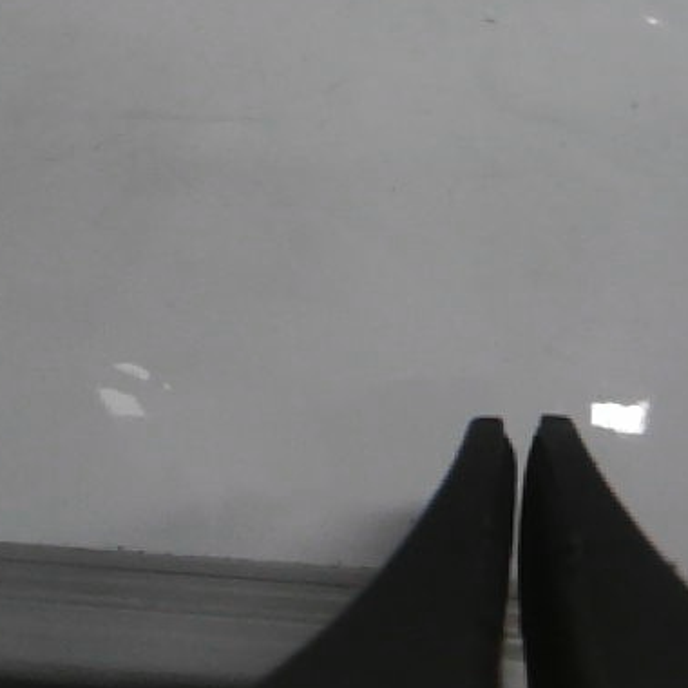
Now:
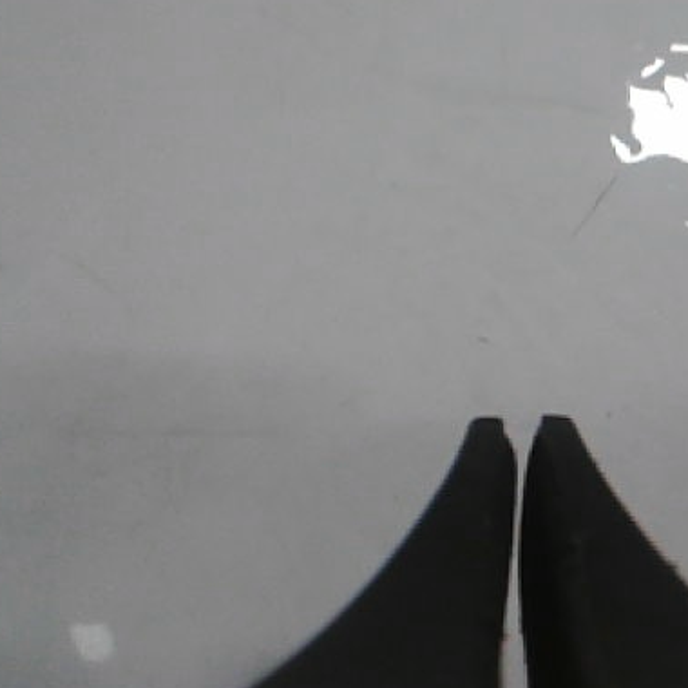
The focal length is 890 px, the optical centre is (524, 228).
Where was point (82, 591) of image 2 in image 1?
[47, 282]
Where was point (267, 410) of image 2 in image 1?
[242, 93]
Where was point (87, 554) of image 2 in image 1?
[50, 244]
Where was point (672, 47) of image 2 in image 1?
out of view
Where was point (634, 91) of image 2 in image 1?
out of view
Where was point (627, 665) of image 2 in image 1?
on the gripper
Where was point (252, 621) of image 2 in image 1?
[238, 316]
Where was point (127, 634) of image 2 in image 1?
[101, 327]
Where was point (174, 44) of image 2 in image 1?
out of view
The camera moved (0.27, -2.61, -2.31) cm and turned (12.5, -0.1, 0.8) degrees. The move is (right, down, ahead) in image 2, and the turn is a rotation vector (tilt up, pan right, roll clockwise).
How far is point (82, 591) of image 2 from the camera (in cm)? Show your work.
Same point in image 1: (47, 282)
Lens distortion: small
Corrected for the turn = (47, 282) rotated by (-12.5, 0.1, -0.8) degrees = (33, 490)
Parallax in y = 490 - 591 = -101 px
Pixels from centre = 490 - 228 = 262 px
Depth = (focal length * move down - pixels from centre * move ahead) / parallax = (890 * (-2.61) - 262 * (-2.31)) / (-101) = (-2322.9 - (-605.22)) / (-101) = -1717.68 / (-101) = 17.0 cm
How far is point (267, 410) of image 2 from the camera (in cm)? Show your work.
Same point in image 1: (242, 93)
Lens distortion: small
Corrected for the turn = (242, 93) rotated by (-12.5, 0.1, -0.8) degrees = (246, 292)
Parallax in y = 292 - 410 = -118 px
Pixels from centre = 292 - 228 = 64 px
Depth = (focal length * move down - pixels from centre * move ahead) / parallax = (890 * (-2.61) - 64 * (-2.31)) / (-118) = (-2322.9 - (-147.84)) / (-118) = -2175.06 / (-118) = 18.4 cm
